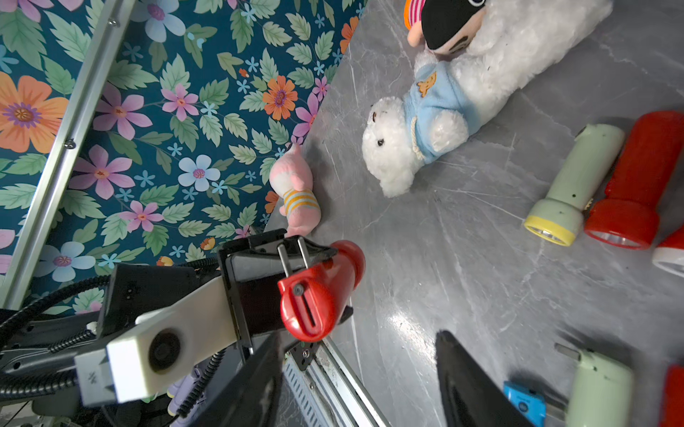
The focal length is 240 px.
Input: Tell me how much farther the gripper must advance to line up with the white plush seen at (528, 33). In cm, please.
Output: ~22.3 centimeters
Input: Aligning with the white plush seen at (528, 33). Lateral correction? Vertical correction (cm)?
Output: 17.1 centimeters to the right; 12.7 centimeters up
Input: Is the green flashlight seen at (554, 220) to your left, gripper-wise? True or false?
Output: false
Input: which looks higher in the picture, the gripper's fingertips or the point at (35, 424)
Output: the gripper's fingertips
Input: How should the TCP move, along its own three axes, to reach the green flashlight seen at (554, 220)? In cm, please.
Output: 20.2 centimeters to the right; 3.1 centimeters down; 15.2 centimeters forward
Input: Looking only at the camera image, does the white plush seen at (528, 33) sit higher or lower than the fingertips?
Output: higher
